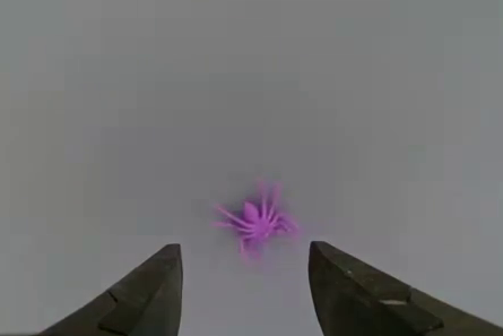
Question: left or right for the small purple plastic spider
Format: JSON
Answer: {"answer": "right"}

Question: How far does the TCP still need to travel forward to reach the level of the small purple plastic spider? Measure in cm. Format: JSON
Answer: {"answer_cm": 3.8}

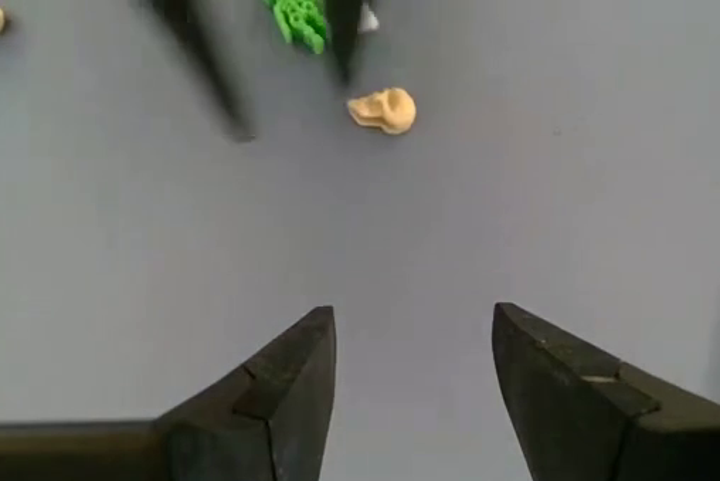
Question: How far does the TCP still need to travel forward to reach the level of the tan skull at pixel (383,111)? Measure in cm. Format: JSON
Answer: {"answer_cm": 8.1}

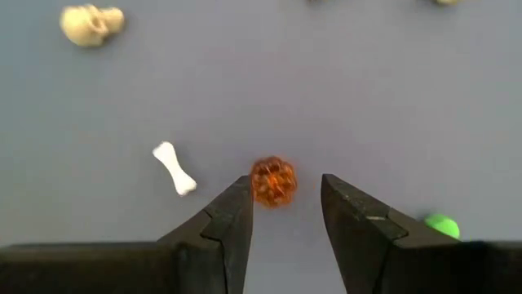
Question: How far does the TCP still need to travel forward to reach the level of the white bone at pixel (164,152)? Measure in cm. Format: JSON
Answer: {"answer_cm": 1.9}

